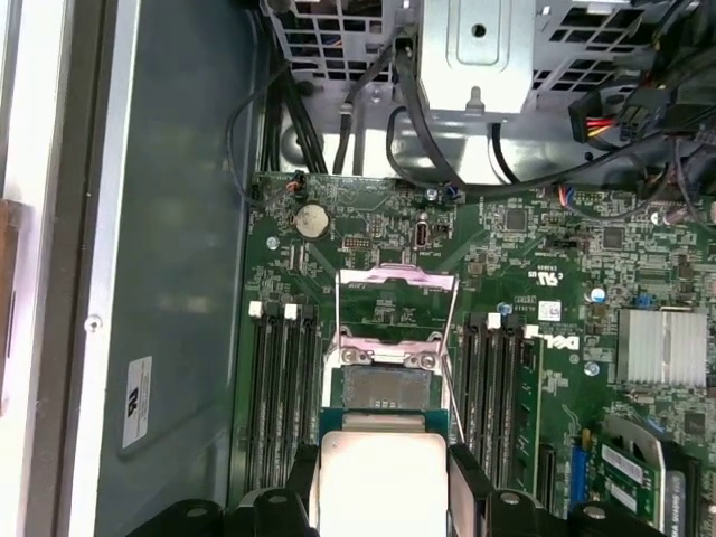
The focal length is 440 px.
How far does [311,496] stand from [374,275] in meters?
0.119

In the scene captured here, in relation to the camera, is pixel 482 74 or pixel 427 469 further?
pixel 482 74

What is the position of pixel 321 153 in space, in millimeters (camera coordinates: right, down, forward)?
(-24, -77, 285)

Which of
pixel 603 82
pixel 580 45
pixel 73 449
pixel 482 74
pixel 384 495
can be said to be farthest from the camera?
pixel 603 82

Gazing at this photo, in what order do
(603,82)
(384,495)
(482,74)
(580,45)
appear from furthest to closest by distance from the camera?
(603,82), (580,45), (482,74), (384,495)

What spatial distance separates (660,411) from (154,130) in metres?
0.300

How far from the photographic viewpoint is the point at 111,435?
143mm

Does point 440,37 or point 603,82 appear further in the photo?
point 603,82

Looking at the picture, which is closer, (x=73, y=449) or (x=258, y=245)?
(x=73, y=449)

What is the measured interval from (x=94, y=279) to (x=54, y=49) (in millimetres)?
276

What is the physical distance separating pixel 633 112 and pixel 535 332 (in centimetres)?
11.7

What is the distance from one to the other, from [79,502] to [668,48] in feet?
0.898

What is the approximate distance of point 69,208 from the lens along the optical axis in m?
0.121

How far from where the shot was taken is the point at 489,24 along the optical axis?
189mm

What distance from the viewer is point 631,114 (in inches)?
7.27

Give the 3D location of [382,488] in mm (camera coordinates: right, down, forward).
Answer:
(8, 69, 142)

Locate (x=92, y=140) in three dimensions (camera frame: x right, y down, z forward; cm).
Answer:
(-7.4, -3.7, 12.2)

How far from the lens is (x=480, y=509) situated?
0.351 feet

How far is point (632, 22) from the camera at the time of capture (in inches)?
8.02

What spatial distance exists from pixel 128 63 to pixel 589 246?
0.817 ft

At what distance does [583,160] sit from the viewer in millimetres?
279

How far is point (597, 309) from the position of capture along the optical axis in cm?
25.8

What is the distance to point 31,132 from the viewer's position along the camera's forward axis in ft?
0.990
